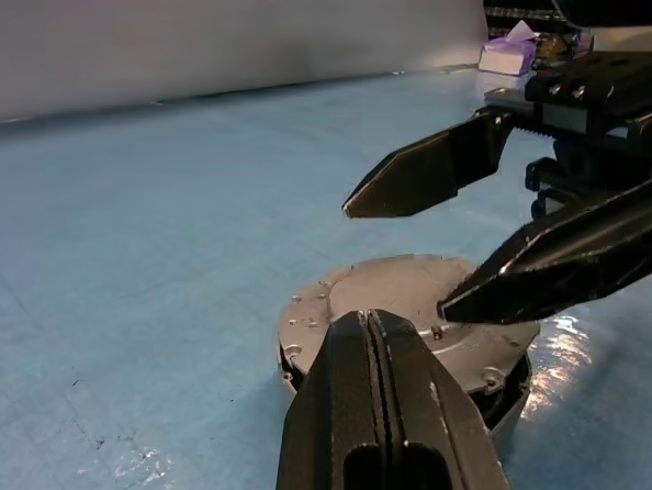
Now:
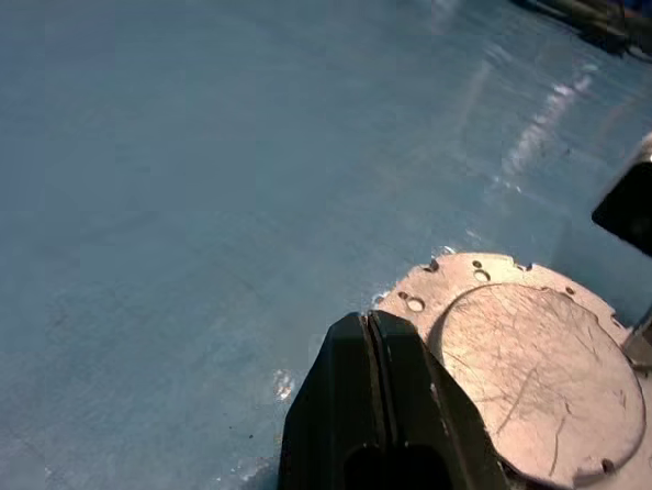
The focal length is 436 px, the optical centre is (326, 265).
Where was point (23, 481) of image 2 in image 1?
[77, 406]
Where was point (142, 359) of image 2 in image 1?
[164, 345]
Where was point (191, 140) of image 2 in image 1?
[228, 214]
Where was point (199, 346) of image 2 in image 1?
[205, 339]
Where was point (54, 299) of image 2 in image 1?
[116, 310]
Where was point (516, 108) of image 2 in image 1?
hidden
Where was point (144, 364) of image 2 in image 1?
[165, 347]
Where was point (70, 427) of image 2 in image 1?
[111, 380]
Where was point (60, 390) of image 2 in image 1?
[109, 360]
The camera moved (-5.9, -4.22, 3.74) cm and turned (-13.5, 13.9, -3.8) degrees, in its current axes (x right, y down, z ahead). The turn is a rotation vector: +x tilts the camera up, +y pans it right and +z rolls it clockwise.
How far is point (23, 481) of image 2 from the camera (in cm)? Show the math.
In image 1: (77, 406)
Lens distortion: too large to triangulate
Estimated depth: about 10.2 cm
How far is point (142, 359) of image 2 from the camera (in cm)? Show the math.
In image 1: (164, 345)
Lens distortion: small
Without the rotation = (164, 345) rotated by (13.5, -13.9, 3.8) degrees = (30, 229)
Disparity in y = 229 - 359 = -130 px
Pixels from centre = 229 - 265 = -36 px
Depth = (focal length * move down - pixels from centre * move ahead) / disparity = (436 * (-4.22) - (-36) * 3.74) / (-130) = (-1839.92 - (-134.64)) / (-130) = -1705.28 / (-130) = 13.1 cm
